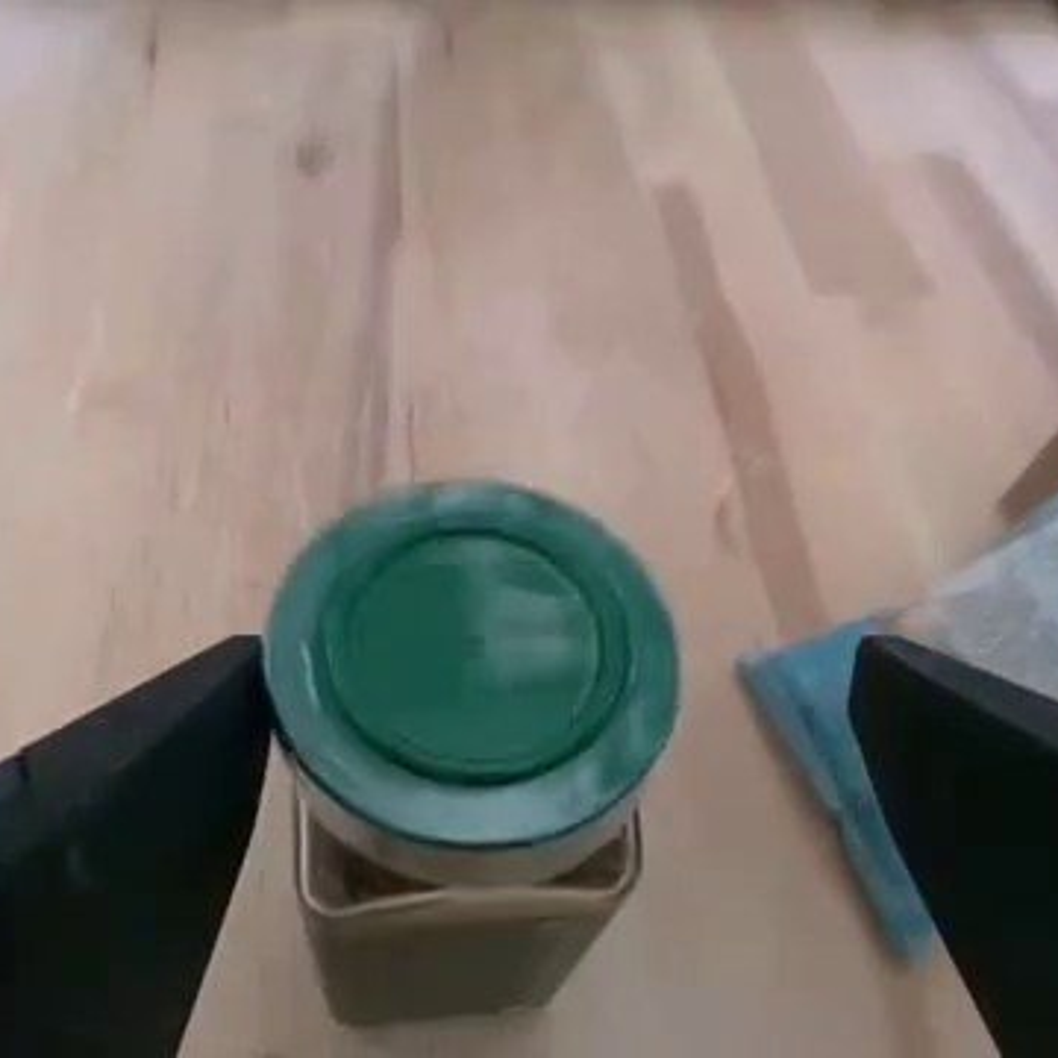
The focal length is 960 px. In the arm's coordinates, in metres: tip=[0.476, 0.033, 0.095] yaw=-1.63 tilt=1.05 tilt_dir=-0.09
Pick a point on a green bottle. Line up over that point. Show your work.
Green bottle: pixel (471, 739)
Spot straight below the gripper: (574, 692)
Error right in the image ≈ -0.012 m
Error up in the image ≈ -0.011 m
Image right, in the arm's axes = (cos(yaw), sin(yaw)) = (cos(-1.63), sin(-1.63)) = (-0.059, -0.998)
Image up, in the arm's axes = (-sin(yaw), cos(yaw)) = (0.998, -0.059)
Move = error right * image right + error up * image up = -0.012 * (-0.059, -0.998) + (-0.011) * (0.998, -0.059) = (-0.010, 0.013) m
Goal = tip + move = (0.476, 0.033) + (-0.010, 0.013) = (0.466, 0.046) m
Distance to move = sqrt((-0.010)^2 + 0.013^2) = 0.016 m
Lined up already (within 0.02 m)? 0.016 < 0.02, so yes
